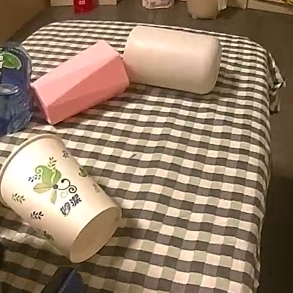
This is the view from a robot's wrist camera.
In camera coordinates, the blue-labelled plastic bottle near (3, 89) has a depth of 32.0 centimeters.
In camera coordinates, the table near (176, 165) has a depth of 30.8 centimeters.
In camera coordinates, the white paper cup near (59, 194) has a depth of 22.1 centimeters.
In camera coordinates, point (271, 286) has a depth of 70.6 centimeters.
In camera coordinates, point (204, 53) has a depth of 34.7 centimeters.
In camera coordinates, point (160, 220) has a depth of 26.5 centimeters.
